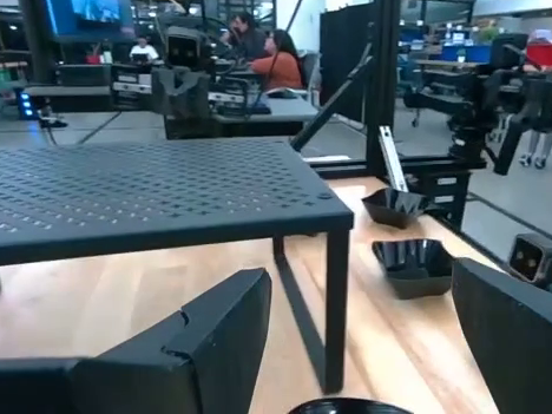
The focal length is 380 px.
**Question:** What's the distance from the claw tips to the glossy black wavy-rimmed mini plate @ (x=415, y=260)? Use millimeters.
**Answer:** about 368 millimetres

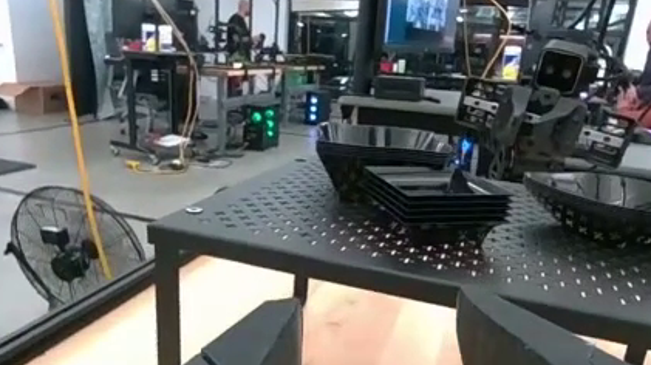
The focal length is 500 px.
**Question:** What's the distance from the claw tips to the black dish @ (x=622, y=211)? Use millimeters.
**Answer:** about 225 millimetres

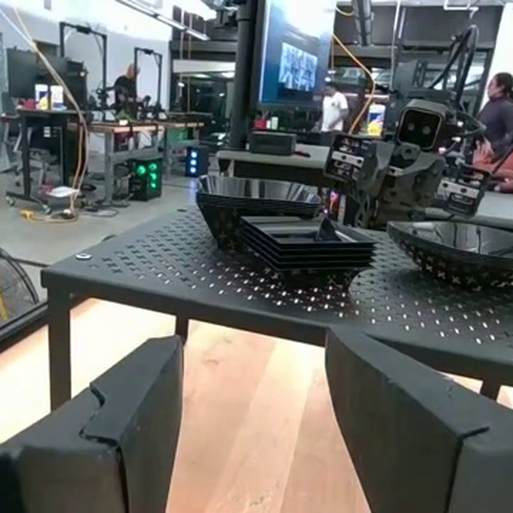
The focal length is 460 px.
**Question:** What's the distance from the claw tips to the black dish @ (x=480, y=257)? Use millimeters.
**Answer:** about 225 millimetres

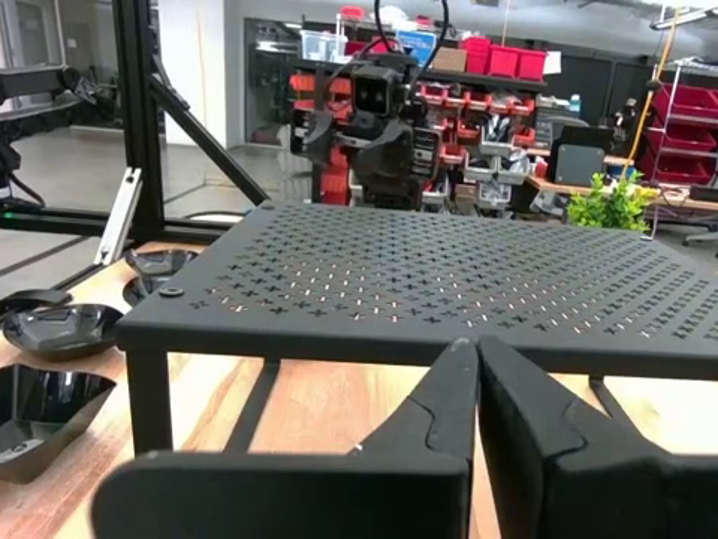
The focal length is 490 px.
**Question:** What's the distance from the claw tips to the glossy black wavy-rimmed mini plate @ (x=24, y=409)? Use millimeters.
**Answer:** about 372 millimetres

